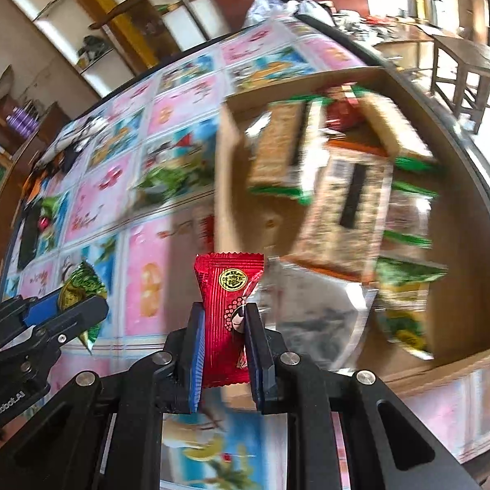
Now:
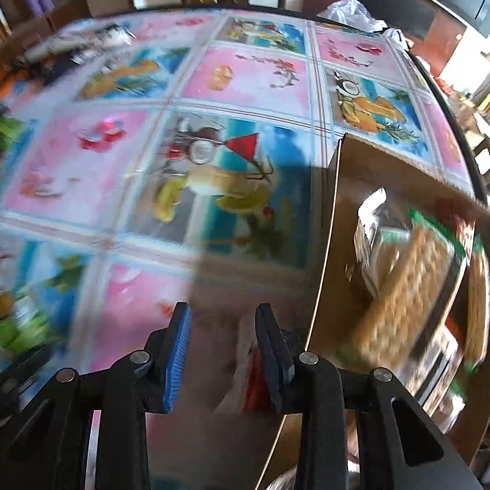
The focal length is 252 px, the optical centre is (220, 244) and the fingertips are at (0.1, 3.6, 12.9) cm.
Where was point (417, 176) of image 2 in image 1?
[285, 88]
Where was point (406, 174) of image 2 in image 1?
[281, 92]
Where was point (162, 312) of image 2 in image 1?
[160, 236]
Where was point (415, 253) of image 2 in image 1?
[274, 119]
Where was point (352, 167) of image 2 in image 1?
[244, 113]
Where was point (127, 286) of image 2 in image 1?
[139, 234]
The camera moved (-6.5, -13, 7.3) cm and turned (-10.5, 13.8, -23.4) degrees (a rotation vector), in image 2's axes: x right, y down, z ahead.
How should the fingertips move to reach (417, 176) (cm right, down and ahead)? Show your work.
In image 1: (285, 88)
Lens distortion: too large to triangulate
Depth by eye ≈ 14.8 cm
Right of the camera ≈ 15.6 cm
Down from the camera ≈ -5.4 cm
From the fingertips = (right, down, depth) - fingertips = (15.6, -5.4, 14.8) - (0.1, 3.6, 12.9) = (15.5, -9.0, 1.9) cm
Between the fingers? no
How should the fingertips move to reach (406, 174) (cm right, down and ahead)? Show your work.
In image 1: (281, 92)
Lens distortion: too large to triangulate
Depth by eye ≈ 15.2 cm
Right of the camera ≈ 14.5 cm
Down from the camera ≈ -5.4 cm
From the fingertips = (right, down, depth) - fingertips = (14.5, -5.4, 15.2) - (0.1, 3.6, 12.9) = (14.4, -9.0, 2.3) cm
Between the fingers? no
